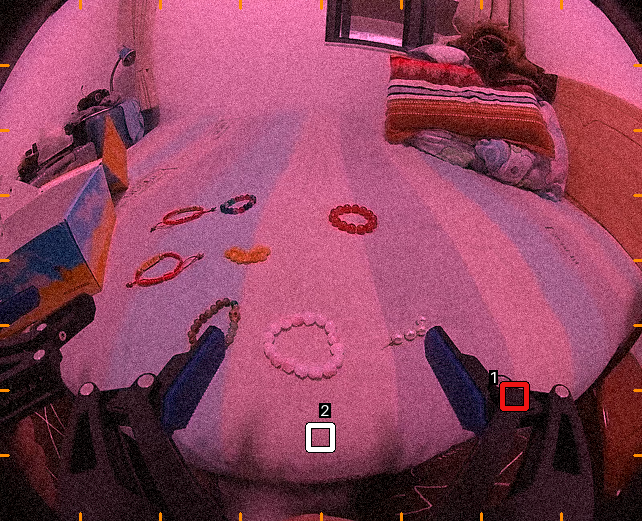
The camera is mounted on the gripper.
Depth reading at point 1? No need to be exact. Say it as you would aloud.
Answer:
Two inches.
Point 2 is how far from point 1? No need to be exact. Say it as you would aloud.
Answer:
Six inches.
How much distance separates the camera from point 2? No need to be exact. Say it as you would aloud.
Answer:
Six inches.
